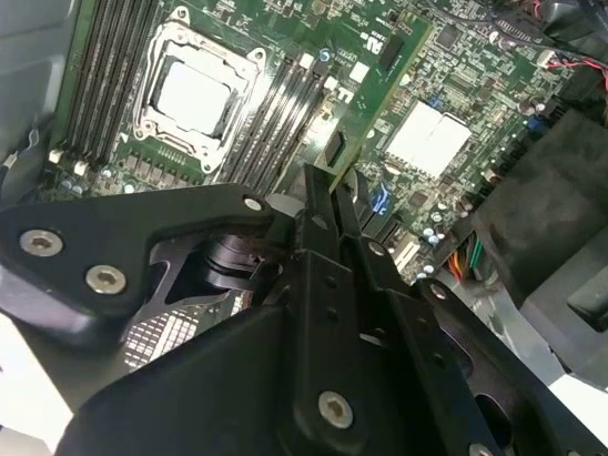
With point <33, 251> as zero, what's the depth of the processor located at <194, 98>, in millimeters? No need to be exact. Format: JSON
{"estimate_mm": 233}
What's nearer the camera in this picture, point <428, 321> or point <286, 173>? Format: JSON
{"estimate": "point <428, 321>"}
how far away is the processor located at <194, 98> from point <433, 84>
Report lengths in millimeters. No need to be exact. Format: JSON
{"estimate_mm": 163}
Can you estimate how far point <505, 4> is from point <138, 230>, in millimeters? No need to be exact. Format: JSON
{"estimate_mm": 276}
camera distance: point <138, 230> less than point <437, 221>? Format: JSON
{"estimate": true}
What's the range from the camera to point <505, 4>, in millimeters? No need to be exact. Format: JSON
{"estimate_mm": 267}
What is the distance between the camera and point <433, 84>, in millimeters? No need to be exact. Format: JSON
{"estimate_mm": 295}
